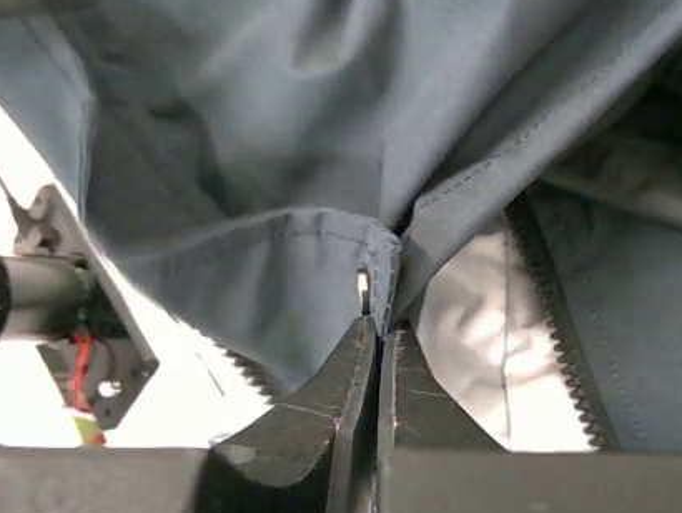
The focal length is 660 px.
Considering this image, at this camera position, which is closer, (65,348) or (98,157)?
(98,157)

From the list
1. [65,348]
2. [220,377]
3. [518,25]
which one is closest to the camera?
[518,25]

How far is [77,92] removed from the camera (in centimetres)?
17.9

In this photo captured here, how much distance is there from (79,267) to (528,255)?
383 mm

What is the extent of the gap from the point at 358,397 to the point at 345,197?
84 millimetres

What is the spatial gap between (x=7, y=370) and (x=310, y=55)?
0.496 metres

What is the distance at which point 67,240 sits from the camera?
50.9 cm

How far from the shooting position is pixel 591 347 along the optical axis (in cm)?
17.9

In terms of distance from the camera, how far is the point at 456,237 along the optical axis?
5.62 inches

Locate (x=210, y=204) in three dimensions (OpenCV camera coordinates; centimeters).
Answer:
(-3.6, -1.5, 18.8)

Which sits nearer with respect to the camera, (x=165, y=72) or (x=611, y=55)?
(x=611, y=55)

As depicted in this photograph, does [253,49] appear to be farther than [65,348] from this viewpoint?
No

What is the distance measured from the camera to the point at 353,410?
0.306ft

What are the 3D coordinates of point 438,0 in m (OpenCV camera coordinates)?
(0.023, -0.061, 0.153)

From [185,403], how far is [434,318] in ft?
0.882

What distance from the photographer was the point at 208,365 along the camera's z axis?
411mm

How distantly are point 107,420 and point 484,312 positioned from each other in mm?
356

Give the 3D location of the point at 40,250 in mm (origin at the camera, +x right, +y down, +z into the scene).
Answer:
(-229, -5, 525)

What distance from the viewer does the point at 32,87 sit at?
0.596 ft

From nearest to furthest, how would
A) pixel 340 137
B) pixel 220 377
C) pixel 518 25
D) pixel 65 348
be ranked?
pixel 518 25 → pixel 340 137 → pixel 220 377 → pixel 65 348

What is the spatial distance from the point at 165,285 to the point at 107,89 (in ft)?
0.178

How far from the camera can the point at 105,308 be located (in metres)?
0.475

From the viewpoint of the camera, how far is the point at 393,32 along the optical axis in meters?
0.160
